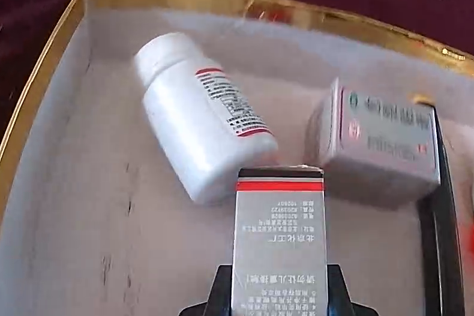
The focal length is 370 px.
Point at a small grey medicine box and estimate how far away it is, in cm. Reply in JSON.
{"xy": [378, 145], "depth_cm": 13.0}
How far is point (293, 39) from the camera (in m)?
0.147
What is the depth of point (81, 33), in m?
0.124
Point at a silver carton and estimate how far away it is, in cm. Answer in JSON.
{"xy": [279, 307], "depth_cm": 9.0}
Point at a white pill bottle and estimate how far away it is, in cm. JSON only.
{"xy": [201, 121], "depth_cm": 11.9}
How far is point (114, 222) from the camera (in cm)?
12.3
